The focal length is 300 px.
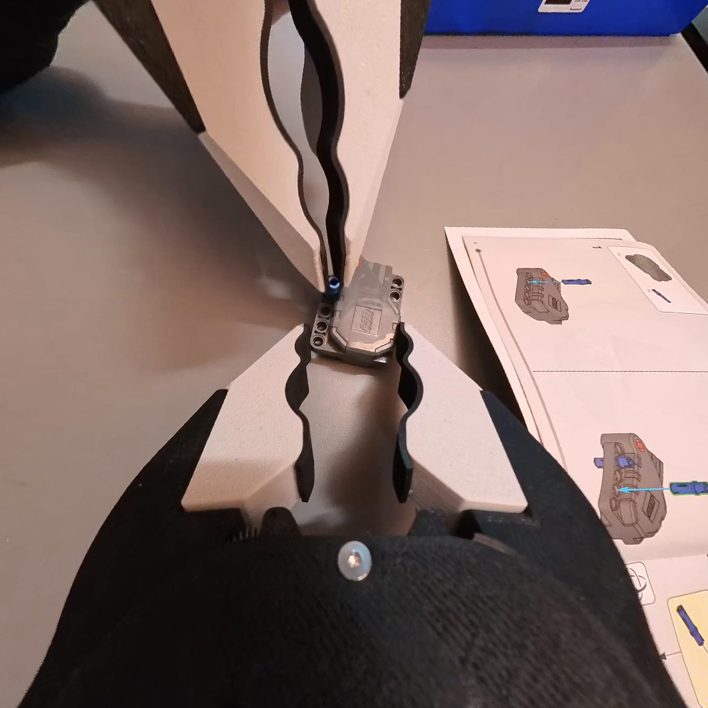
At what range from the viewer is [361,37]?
0.079m

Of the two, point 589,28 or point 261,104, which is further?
point 589,28

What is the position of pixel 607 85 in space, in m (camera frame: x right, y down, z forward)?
(0.205, -0.217, 0.240)

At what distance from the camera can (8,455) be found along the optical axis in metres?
0.126

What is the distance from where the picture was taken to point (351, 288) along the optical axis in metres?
0.141

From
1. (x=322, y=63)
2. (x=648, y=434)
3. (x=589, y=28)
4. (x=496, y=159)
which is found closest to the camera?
(x=322, y=63)

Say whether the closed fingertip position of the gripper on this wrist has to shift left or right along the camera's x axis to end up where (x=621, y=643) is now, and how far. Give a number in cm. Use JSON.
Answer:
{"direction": "right", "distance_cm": 4.0}

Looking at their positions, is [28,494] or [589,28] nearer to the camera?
[28,494]

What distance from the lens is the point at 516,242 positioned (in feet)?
0.591

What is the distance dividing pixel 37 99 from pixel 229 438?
26.1cm

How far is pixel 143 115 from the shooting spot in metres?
0.186

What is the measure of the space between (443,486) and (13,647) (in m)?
0.170

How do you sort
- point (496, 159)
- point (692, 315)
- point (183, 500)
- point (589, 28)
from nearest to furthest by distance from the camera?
1. point (183, 500)
2. point (692, 315)
3. point (496, 159)
4. point (589, 28)

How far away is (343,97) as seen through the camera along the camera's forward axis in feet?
0.279

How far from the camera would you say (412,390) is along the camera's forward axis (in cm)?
10.0

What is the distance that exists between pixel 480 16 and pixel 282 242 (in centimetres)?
27.8

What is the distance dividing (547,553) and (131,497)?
8.3 centimetres

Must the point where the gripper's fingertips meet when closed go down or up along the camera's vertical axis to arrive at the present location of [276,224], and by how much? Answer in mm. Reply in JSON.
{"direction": "up", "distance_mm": 29}

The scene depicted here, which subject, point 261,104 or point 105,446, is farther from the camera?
point 105,446

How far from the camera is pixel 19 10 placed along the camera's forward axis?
14.9cm

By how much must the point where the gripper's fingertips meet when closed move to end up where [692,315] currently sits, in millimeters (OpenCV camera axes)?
(176, -5, 2)

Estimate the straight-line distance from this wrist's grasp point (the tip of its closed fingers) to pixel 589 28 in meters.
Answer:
0.339

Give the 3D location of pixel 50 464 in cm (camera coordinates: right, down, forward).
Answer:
(-13.0, 4.7, 12.7)

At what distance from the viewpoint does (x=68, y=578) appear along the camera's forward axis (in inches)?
4.59

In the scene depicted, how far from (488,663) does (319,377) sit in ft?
0.391

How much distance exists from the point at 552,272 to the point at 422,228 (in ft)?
0.256

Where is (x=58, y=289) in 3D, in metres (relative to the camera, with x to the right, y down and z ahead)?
(-0.148, -0.032, 0.149)
